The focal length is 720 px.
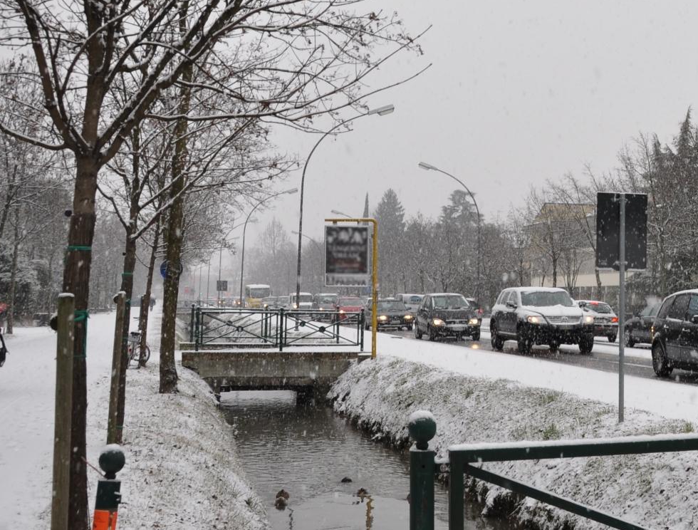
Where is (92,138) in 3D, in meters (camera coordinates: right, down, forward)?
(-1.53, -0.76, 4.29)

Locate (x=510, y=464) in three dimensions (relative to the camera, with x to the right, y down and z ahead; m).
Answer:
(2.08, 2.57, 9.23)

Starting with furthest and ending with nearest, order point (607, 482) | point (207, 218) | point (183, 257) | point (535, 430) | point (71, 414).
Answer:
point (183, 257) → point (207, 218) → point (535, 430) → point (607, 482) → point (71, 414)

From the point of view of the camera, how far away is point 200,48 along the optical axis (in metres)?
4.41

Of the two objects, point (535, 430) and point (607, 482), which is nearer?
point (607, 482)

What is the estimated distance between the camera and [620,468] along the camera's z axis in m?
7.43

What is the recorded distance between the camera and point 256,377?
18248mm

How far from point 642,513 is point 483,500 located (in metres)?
2.87

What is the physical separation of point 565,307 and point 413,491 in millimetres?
18004

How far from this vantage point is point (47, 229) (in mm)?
36004

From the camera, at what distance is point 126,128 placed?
14.8 ft

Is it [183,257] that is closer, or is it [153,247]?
[153,247]

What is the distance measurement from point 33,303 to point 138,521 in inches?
1470

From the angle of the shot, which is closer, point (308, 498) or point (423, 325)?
point (308, 498)

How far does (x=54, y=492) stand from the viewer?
12.0 feet

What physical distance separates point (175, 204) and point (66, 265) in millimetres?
8084

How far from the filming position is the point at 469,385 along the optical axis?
13.0m

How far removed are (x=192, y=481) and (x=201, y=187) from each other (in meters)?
3.14

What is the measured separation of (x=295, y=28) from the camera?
486cm

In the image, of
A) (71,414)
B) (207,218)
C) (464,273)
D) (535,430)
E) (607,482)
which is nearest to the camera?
(71,414)

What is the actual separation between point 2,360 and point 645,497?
9.91 m

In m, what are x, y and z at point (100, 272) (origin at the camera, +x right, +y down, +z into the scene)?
(-21.07, 0.64, 60.88)

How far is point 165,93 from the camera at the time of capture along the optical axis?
27.6ft
